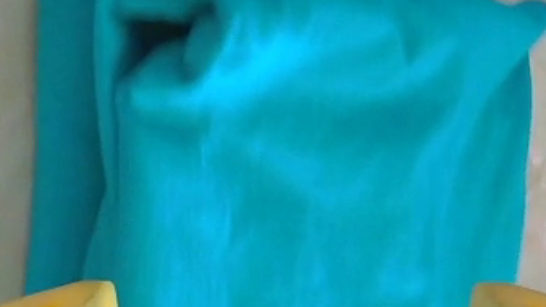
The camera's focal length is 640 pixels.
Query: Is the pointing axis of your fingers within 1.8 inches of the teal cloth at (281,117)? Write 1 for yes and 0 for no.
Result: 1
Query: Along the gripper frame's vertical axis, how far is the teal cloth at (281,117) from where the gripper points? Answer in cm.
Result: Move 2.1 centimetres down.
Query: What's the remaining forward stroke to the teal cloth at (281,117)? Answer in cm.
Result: 7.5 centimetres more.
